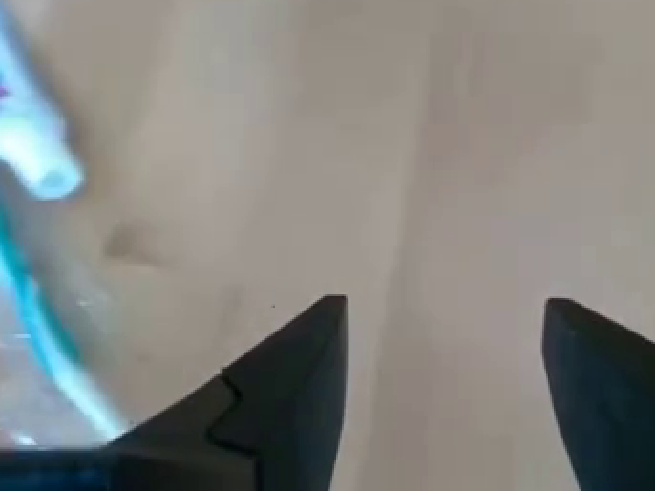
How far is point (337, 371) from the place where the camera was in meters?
0.093

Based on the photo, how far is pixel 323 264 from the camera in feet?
0.661

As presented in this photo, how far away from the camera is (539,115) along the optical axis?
203mm

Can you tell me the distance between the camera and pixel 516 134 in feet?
0.664

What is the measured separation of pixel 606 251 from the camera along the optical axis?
0.191 metres

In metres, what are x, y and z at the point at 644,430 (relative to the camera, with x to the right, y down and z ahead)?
(0.037, 0.022, 0.070)

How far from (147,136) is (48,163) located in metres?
0.032

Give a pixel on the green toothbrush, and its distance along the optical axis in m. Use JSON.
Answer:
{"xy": [4, 279], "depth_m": 0.213}

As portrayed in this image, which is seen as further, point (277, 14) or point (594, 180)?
point (277, 14)

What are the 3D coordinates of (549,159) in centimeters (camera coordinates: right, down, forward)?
(7.4, -2.9, 19.9)

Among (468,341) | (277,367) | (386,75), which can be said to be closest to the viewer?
(277,367)

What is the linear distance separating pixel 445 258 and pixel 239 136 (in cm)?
8.1

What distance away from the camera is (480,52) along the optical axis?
8.28 inches

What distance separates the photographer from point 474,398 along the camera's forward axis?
18.7 cm

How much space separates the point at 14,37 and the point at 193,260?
108mm

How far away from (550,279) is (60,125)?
0.170 metres

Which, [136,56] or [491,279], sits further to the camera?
[136,56]

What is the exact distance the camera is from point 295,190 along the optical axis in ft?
0.683
